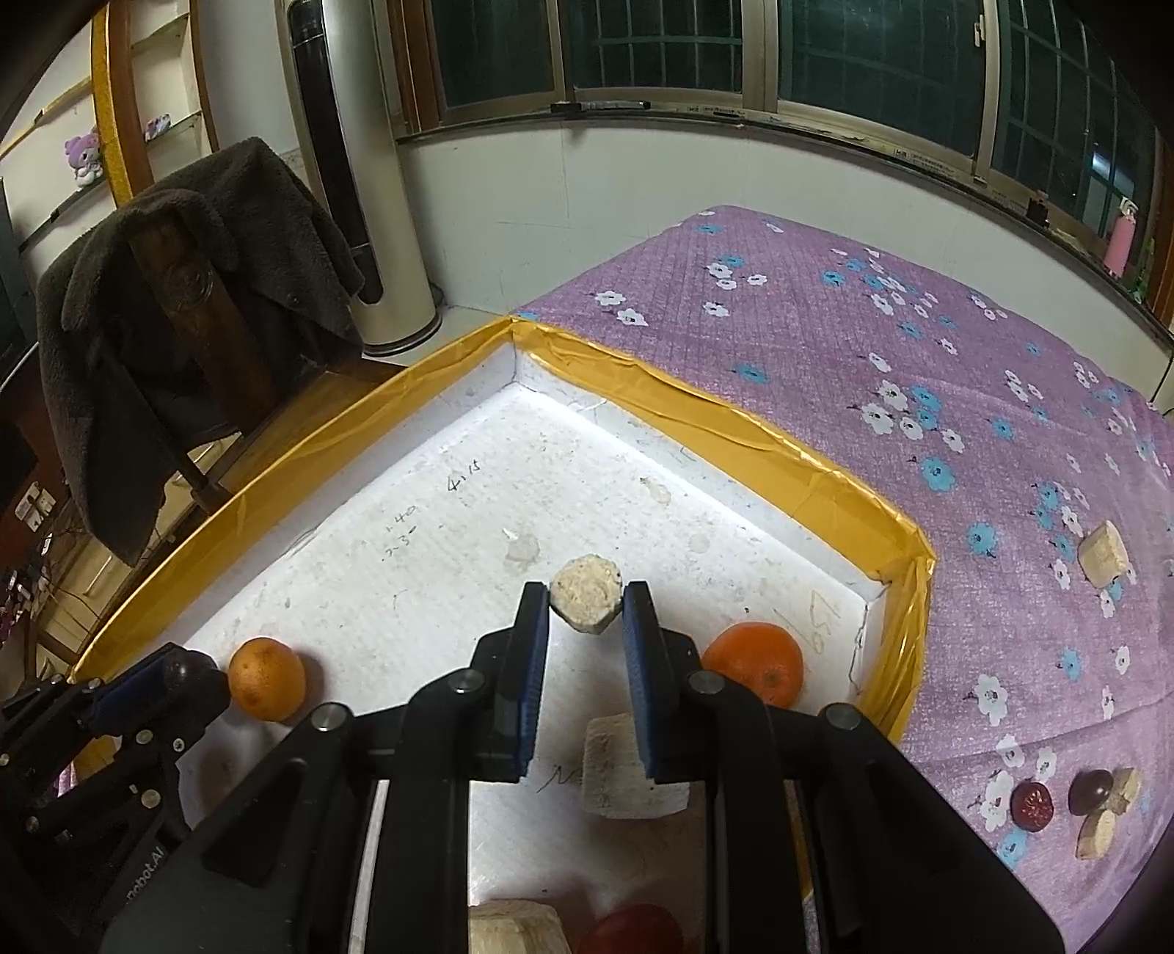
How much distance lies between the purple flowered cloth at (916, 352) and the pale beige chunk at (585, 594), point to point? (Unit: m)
0.32 m.
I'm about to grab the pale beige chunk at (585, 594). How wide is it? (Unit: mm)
20 mm.
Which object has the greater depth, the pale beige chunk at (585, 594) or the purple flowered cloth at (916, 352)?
The purple flowered cloth.
